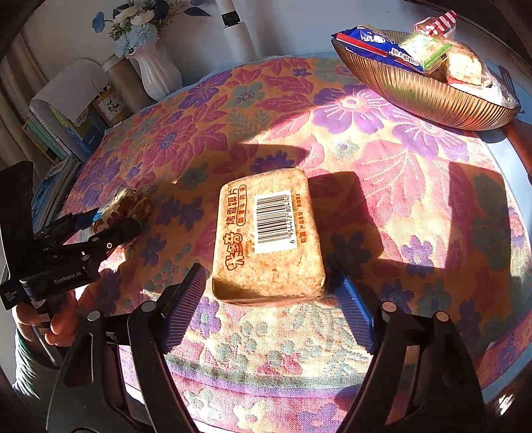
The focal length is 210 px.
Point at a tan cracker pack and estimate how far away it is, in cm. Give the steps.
Location: (269, 236)
Opposite edges: (214, 249), (316, 231)
Size in pixels = √((316 - 214)² + (249 - 231)²) = 104 px
True size ≈ 5.4 cm
Depth = focal length × true size / size in pixels = 210 × 5.4 / 104 = 10.9 cm
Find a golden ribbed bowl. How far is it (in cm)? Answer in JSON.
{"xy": [416, 90], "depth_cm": 12.1}
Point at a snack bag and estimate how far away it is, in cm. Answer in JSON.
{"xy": [123, 202], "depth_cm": 16.5}
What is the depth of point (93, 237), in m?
0.120
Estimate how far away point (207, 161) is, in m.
0.208
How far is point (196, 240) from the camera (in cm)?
15.8
